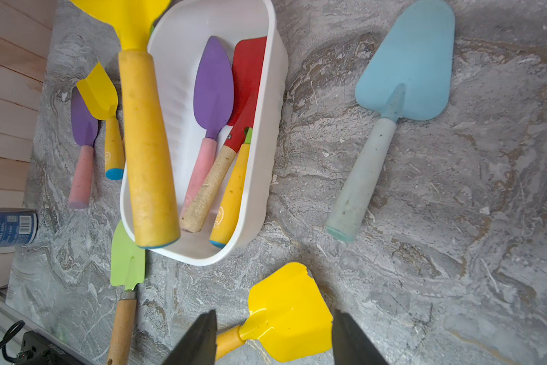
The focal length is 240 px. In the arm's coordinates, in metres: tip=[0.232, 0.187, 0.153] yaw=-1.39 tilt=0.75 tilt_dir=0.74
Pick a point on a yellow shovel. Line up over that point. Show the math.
Yellow shovel: pixel (288, 322)
Going straight down, the gripper lands at: (347, 270)
Offset right in the image ≈ -0.055 m
Offset up in the image ≈ -0.048 m
Image right, in the arm's axes = (cos(yaw), sin(yaw)) = (cos(-1.39), sin(-1.39)) = (0.180, -0.984)
Image up, in the arm's axes = (-sin(yaw), cos(yaw)) = (0.984, 0.180)
Move = offset right × image right + offset up × image up = -0.055 × (0.180, -0.984) + (-0.048) × (0.984, 0.180) = (-0.057, 0.045) m
New position = tip + move = (0.232, 0.187) + (-0.057, 0.045) = (0.175, 0.232) m
Distance to move = √((-0.057)² + 0.045²) = 0.073 m
Already lined up (within 0.02 m)? 0.073 ≥ 0.02, so no
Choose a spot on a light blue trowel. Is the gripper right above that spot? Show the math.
Light blue trowel: pixel (402, 87)
Going straight down, the gripper lands at: (347, 270)
Offset right in the image ≈ 0.055 m
Offset up in the image ≈ 0.152 m
Image right, in the arm's axes = (cos(yaw), sin(yaw)) = (cos(-1.39), sin(-1.39)) = (0.180, -0.984)
Image up, in the arm's axes = (-sin(yaw), cos(yaw)) = (0.984, 0.180)
Move = offset right × image right + offset up × image up = 0.055 × (0.180, -0.984) + 0.152 × (0.984, 0.180) = (0.159, -0.027) m
New position = tip + move = (0.232, 0.187) + (0.159, -0.027) = (0.391, 0.160) m
Distance to move = √(0.159² + (-0.027)²) = 0.161 m
Lined up (within 0.02 m)? 0.161 ≥ 0.02, so no
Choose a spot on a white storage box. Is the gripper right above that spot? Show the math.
White storage box: pixel (233, 13)
Going straight down, the gripper lands at: (347, 270)
Offset right in the image ≈ -0.109 m
Offset up in the image ≈ 0.258 m
Image right, in the arm's axes = (cos(yaw), sin(yaw)) = (cos(-1.39), sin(-1.39)) = (0.180, -0.984)
Image up, in the arm's axes = (-sin(yaw), cos(yaw)) = (0.984, 0.180)
Move = offset right × image right + offset up × image up = -0.109 × (0.180, -0.984) + 0.258 × (0.984, 0.180) = (0.234, 0.154) m
New position = tip + move = (0.232, 0.187) + (0.234, 0.154) = (0.466, 0.341) m
Distance to move = √(0.234² + 0.154²) = 0.280 m
Lined up (within 0.02 m)? 0.280 ≥ 0.02, so no
